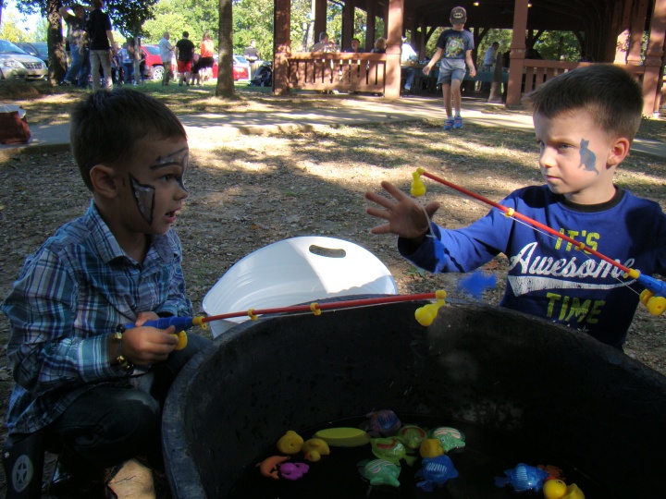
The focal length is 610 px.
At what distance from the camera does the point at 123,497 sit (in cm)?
176

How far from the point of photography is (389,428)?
6.20ft

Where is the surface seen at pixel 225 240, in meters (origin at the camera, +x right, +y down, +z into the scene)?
(-0.66, -0.05, 3.68)

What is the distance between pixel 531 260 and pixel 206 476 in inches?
45.1

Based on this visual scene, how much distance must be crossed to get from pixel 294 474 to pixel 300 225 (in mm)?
2391

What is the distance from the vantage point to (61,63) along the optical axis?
14477 millimetres

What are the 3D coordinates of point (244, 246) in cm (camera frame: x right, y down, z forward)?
(-53, -2, 361)

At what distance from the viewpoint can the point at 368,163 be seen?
224 inches

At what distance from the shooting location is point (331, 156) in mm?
5973

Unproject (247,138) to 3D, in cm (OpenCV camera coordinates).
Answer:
(-95, -123, 670)

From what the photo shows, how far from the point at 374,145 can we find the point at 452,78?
1.81 m

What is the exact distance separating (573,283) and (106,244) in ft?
4.36

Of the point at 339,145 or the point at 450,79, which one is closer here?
the point at 339,145

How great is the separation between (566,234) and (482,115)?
8.37 m

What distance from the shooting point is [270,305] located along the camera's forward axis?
7.12ft

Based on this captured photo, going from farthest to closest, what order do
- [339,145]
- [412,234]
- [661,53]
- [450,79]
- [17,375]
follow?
[661,53], [450,79], [339,145], [412,234], [17,375]

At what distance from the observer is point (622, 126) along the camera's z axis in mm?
1811

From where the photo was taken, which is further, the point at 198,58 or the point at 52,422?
the point at 198,58

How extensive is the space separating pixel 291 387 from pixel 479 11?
68.0ft

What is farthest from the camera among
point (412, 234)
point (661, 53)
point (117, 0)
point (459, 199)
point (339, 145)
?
point (117, 0)

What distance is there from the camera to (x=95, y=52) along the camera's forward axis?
1023 centimetres

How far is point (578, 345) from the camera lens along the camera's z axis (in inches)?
62.3

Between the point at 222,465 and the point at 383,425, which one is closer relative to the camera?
the point at 222,465
